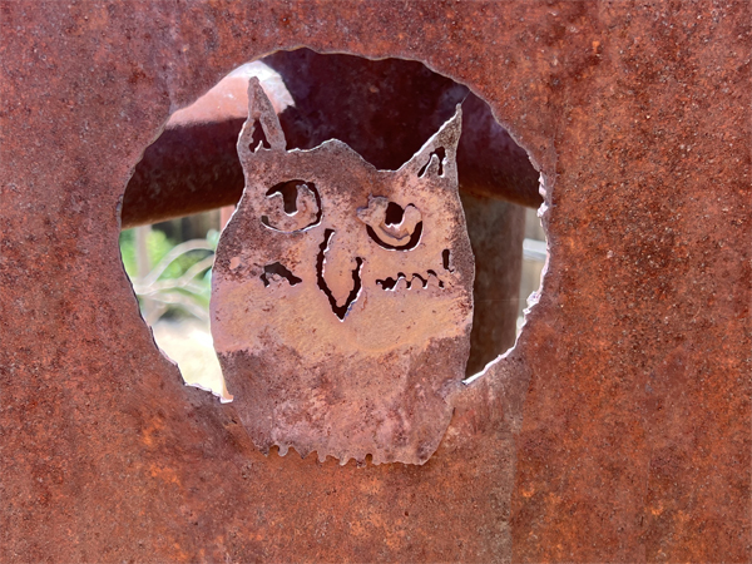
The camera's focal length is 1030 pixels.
Do you know how wide the owl silhouette sculpture is? I need it in centimetres.

12.3

i need the depth for the owl silhouette sculpture
I need it in centimetres.

48.9

